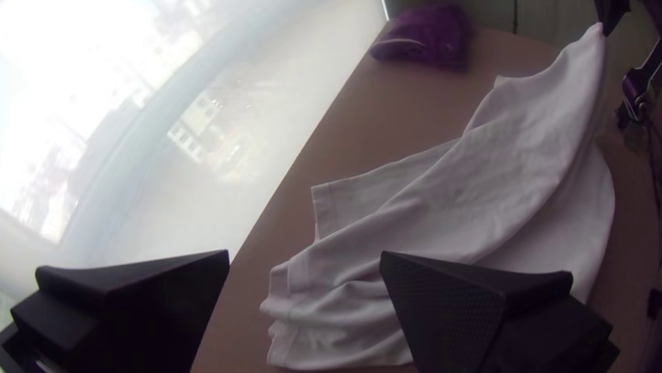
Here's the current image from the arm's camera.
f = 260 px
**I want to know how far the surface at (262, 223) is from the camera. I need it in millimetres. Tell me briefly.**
It's 400 mm away.

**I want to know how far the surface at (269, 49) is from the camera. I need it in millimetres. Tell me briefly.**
It's 512 mm away.

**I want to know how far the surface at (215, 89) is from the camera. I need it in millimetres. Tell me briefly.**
It's 439 mm away.

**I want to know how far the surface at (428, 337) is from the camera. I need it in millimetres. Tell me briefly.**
It's 71 mm away.

